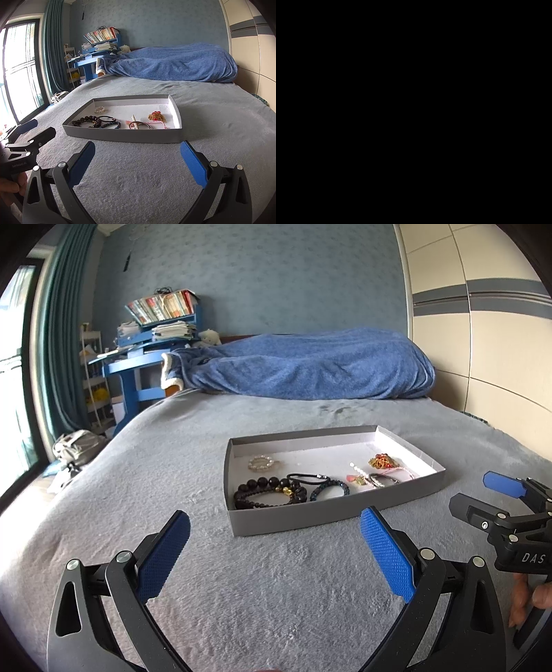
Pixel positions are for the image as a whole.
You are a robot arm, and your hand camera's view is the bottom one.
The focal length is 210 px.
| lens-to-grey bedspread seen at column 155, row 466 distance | 0.33 metres |
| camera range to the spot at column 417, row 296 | 1.24 metres |
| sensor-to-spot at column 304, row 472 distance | 0.31 metres |
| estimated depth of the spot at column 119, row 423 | 1.39 metres |
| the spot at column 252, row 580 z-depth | 0.15 metres |
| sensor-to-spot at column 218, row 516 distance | 0.23 metres |
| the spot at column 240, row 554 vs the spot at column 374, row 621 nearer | the spot at column 374, row 621 |
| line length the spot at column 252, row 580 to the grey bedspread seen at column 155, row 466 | 0.27 metres |
